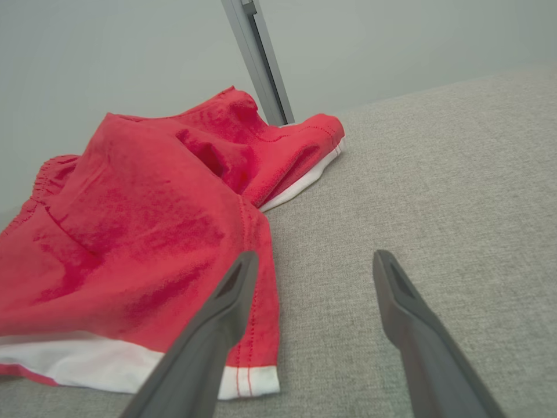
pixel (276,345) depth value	12.1 centimetres
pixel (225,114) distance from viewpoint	24.5 centimetres
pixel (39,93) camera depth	71.6 centimetres
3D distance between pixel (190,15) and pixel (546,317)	69.5 centimetres
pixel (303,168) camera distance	21.2 centimetres
